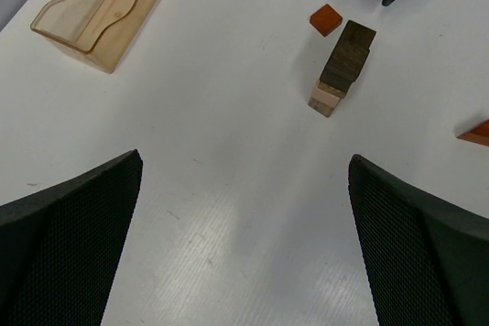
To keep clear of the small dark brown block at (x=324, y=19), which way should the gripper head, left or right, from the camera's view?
left
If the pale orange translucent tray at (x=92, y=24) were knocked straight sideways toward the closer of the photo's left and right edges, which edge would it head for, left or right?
left
